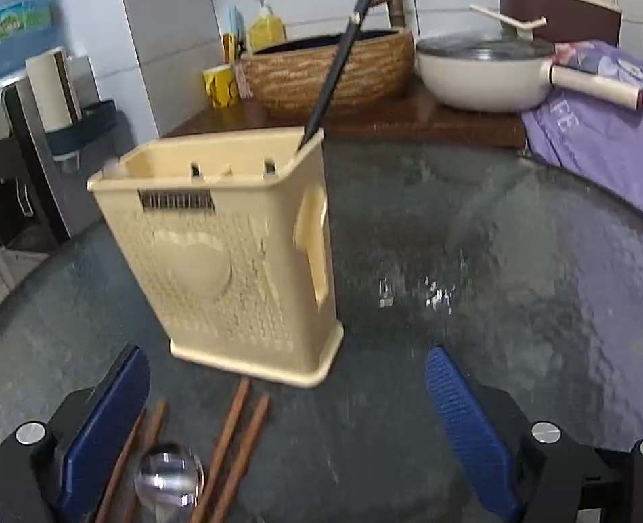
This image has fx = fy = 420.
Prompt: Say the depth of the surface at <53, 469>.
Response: 63 mm

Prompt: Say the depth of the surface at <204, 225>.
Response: 218 mm

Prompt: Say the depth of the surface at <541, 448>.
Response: 70 mm

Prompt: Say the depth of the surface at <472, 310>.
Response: 316 mm

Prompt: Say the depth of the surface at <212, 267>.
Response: 236 mm

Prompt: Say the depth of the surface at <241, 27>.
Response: 1063 mm

